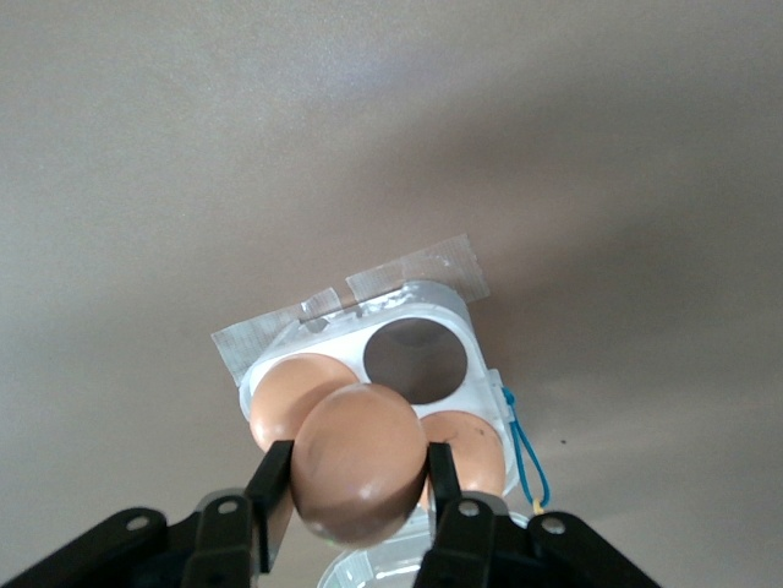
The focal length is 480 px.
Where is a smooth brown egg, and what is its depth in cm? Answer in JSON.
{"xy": [477, 447], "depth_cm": 18.1}
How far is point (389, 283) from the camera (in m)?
0.213
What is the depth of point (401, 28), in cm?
17.5
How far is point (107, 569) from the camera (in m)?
0.095
